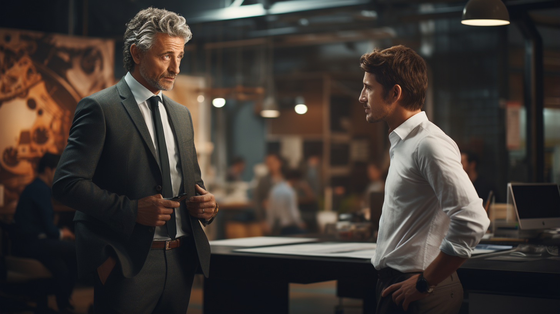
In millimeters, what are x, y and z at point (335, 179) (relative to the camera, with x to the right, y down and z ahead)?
(1093, 453, 10000)

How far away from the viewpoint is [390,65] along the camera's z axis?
63.5 inches

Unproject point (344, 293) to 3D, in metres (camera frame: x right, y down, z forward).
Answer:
(0.46, 0.98, 3.63)

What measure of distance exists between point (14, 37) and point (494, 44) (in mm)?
6197

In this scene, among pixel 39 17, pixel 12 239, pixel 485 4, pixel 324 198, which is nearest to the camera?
pixel 485 4

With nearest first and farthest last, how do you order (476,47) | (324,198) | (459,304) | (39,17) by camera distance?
1. (459,304)
2. (39,17)
3. (476,47)
4. (324,198)

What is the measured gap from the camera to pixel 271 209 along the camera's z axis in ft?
25.5

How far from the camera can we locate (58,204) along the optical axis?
19.0 feet

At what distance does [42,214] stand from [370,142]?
6864mm

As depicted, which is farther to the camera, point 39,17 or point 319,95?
point 319,95

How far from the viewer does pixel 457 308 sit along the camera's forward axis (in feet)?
5.28

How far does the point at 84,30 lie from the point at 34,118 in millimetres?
1824

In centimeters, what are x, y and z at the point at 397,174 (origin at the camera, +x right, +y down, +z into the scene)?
(37, 6, 157)

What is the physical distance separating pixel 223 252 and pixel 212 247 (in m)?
0.26

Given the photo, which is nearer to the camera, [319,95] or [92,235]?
[92,235]

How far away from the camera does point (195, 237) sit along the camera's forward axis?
5.96ft

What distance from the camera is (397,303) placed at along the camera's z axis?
60.7 inches

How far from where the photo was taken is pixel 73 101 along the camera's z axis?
5.45m

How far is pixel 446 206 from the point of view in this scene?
55.7 inches

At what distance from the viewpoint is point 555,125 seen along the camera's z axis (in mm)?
6594

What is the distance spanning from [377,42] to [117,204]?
8.11m

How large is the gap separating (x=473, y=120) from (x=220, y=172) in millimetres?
5930

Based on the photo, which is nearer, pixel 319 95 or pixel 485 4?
pixel 485 4
